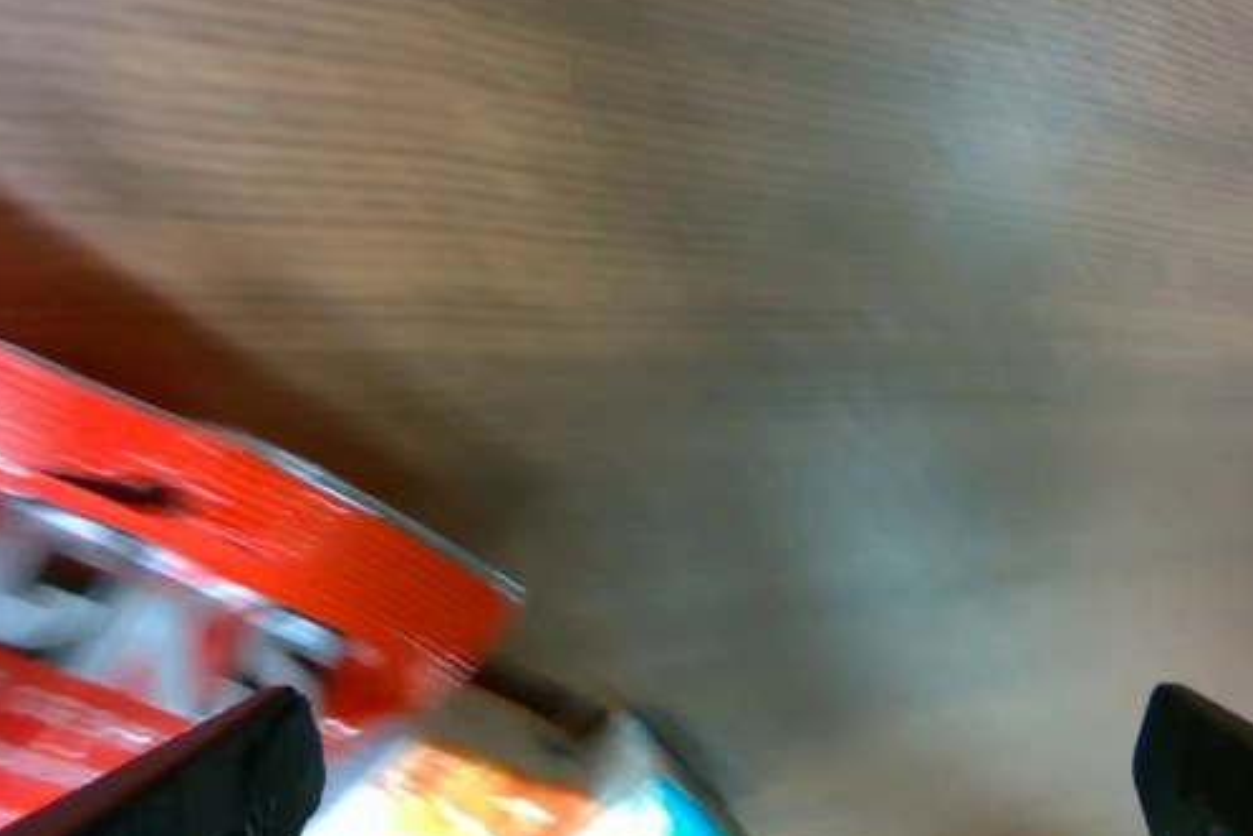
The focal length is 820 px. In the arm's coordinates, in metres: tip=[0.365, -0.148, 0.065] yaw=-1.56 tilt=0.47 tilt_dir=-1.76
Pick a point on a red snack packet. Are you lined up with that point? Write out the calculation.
Red snack packet: at (162, 574)
Spot straight below the gripper: (541, 426)
Offset right in the picture ~ -0.060 m
Offset up in the picture ~ 0.003 m
Picture right, in the arm's axes = (cos(yaw), sin(yaw)) = (cos(-1.56), sin(-1.56)) = (0.011, -1.000)
Picture up, in the arm's axes = (-sin(yaw), cos(yaw)) = (1.000, 0.011)
Move = offset right * picture right + offset up * picture up = -0.060 * (0.011, -1.000) + 0.003 * (1.000, 0.011) = (0.002, 0.060) m
New position = tip + move = (0.365, -0.148) + (0.002, 0.060) = (0.367, -0.088) m
Distance to move = sqrt(0.002**2 + 0.060**2) = 0.060 m
Lined up (within 0.02 m)? 0.060 >= 0.02, so no
